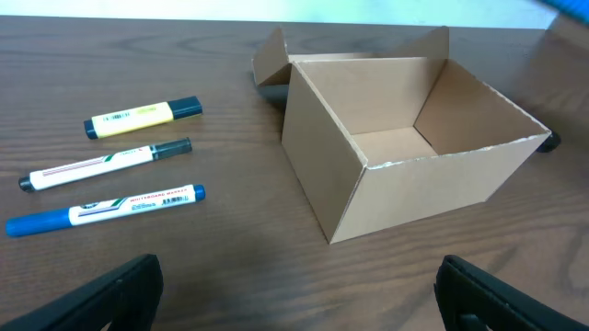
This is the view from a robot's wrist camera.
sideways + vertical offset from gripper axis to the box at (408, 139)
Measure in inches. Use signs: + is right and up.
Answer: [5.6, -2.5]
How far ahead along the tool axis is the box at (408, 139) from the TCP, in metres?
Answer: 0.287
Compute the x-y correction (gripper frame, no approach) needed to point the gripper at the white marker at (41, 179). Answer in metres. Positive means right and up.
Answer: [-0.211, -0.046]
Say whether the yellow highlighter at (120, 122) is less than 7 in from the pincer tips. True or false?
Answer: False
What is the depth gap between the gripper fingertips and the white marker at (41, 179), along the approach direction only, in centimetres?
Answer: 14.3
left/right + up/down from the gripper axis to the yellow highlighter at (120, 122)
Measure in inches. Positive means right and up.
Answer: [-7.1, -0.8]
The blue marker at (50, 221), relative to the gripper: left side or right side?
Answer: left
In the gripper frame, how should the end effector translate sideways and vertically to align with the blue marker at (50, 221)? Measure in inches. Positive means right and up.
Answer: [-7.2, -2.4]
